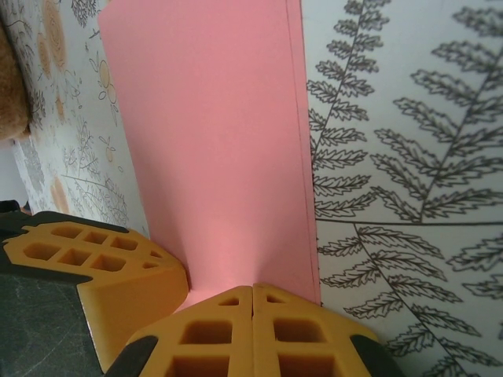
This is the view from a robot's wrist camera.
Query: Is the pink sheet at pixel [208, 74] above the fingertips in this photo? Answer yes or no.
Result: Yes.
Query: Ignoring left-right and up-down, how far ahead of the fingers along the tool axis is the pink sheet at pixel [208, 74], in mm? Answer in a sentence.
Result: The pink sheet is 21 mm ahead.
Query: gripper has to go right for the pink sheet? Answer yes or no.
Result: No.
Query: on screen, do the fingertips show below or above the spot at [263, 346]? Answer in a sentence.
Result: In the picture, the fingertips are above the spot at [263, 346].
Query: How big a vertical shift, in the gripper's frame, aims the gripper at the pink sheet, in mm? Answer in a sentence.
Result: Shift 62 mm up to line up.
